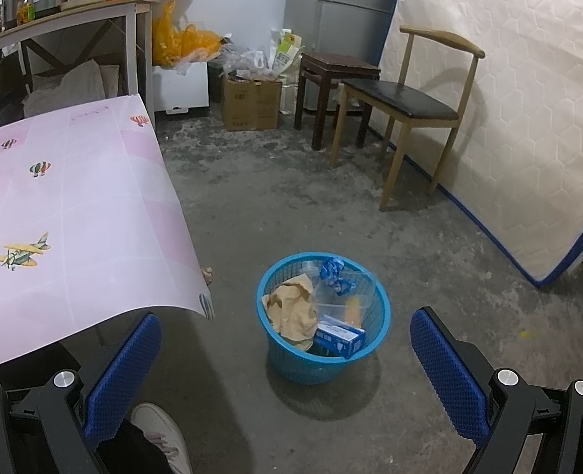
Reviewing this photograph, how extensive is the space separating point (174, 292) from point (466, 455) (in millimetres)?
716

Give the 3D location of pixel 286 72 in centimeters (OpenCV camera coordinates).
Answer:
(-2.7, -96.1, 164.5)

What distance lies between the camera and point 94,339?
0.611 meters

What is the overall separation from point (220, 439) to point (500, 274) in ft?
3.438

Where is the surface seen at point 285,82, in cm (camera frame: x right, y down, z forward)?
(-2.9, -87.0, 160.7)

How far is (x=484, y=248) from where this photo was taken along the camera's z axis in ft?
3.470

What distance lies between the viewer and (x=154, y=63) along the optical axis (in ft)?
4.913

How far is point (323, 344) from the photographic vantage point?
0.489 metres

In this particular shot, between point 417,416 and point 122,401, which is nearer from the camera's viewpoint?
point 122,401

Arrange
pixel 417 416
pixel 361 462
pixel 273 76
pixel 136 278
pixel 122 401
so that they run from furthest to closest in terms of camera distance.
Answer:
pixel 273 76, pixel 417 416, pixel 361 462, pixel 136 278, pixel 122 401

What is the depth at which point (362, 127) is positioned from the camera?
1.509 m

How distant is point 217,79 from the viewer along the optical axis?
1.629 metres

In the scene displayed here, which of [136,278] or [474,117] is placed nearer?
[136,278]

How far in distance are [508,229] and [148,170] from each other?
124.5 centimetres

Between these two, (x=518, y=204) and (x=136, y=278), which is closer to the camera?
(x=136, y=278)

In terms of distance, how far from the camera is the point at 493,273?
96.0 centimetres

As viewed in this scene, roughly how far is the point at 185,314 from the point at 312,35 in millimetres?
1658

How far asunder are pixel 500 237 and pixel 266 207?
0.953 m

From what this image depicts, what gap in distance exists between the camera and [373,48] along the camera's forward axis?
64.86 inches

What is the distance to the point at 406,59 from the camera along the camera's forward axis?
1162 millimetres

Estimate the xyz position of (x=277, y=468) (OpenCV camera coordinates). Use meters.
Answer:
(-0.025, 0.444, 0.474)

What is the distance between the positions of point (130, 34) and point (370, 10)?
1432 mm

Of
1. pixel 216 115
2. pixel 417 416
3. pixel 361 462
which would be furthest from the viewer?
pixel 216 115
